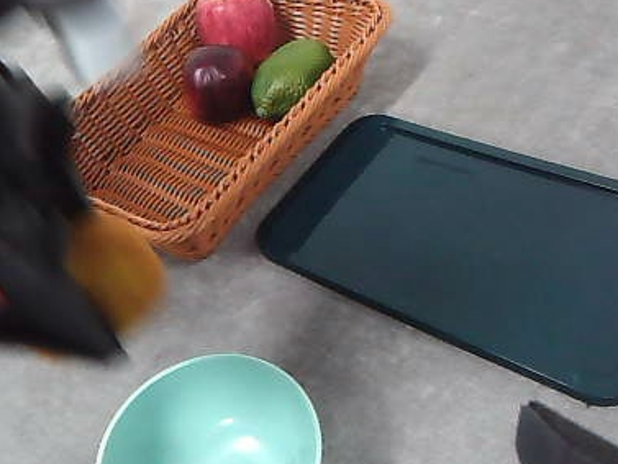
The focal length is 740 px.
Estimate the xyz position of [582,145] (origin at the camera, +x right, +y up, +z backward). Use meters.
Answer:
(0.195, 0.062, -0.551)

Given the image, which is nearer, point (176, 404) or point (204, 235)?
point (176, 404)

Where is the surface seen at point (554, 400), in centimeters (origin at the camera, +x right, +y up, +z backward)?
(13.6, -9.4, -42.4)

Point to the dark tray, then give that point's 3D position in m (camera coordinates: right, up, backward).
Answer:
(495, 254), at (0.121, -0.015, -0.494)

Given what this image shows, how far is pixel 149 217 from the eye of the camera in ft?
1.84

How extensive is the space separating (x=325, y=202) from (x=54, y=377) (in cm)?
23.0

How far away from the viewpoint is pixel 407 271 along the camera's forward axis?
1.631ft

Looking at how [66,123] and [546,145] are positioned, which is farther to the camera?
[546,145]

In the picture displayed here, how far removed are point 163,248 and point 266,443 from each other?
0.15 m

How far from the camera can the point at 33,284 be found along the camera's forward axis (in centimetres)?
26.0

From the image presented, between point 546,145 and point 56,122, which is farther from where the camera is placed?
point 546,145

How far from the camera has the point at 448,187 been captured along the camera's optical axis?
21.30 inches

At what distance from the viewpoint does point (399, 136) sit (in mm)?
586

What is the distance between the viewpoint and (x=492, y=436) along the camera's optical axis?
415 millimetres

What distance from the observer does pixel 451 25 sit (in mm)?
677

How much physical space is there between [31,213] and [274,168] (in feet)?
0.97

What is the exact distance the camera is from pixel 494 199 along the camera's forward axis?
52.6 cm

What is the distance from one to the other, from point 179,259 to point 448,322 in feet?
0.66
